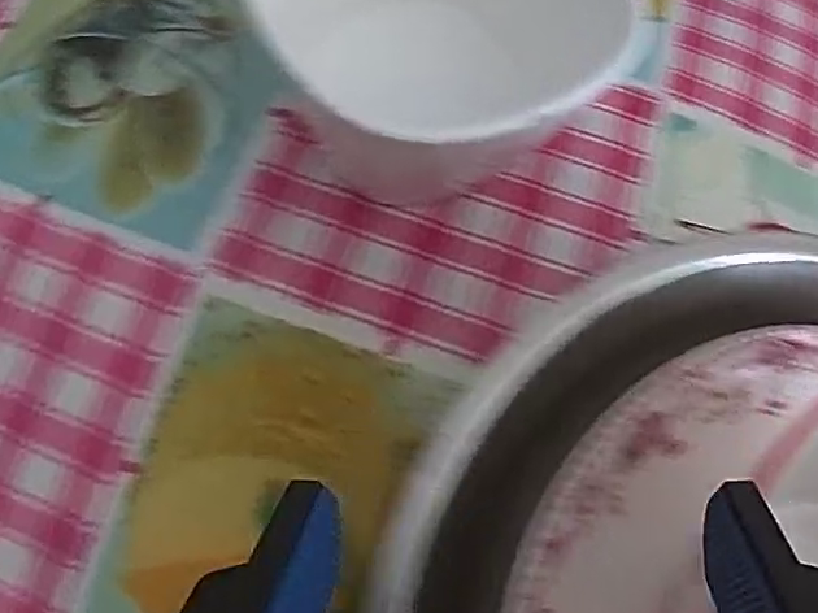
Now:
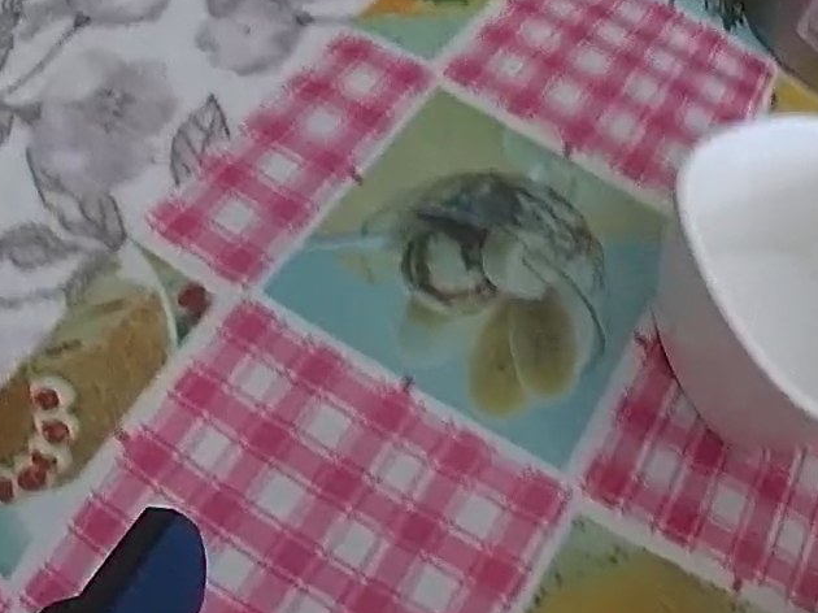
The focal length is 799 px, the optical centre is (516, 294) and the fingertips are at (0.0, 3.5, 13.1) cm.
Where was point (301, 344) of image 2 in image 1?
out of view
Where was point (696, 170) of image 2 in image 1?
out of view
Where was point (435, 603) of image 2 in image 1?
[77, 406]
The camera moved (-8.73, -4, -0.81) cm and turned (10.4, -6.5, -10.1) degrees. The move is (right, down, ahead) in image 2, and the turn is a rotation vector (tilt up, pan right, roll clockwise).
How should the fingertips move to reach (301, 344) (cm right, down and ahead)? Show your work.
In image 1: out of view, so can't triangulate
Depth by eye ~ 25.0 cm
Right of the camera ~ -6.9 cm
Down from the camera ~ 1.6 cm
From the fingertips = (right, down, depth) - fingertips = (-6.9, 1.6, 25.0) - (0.0, 3.5, 13.1) = (-6.9, -1.9, 11.9) cm
Between the fingers? no
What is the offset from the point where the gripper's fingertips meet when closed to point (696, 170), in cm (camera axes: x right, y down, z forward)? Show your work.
In image 1: out of view, so can't triangulate
Depth by eye ~ 24.0 cm
Right of the camera ~ 5.6 cm
Down from the camera ~ -3.8 cm
From the fingertips = (right, down, depth) - fingertips = (5.6, -3.8, 24.0) - (0.0, 3.5, 13.1) = (5.6, -7.3, 10.9) cm
Between the fingers? no
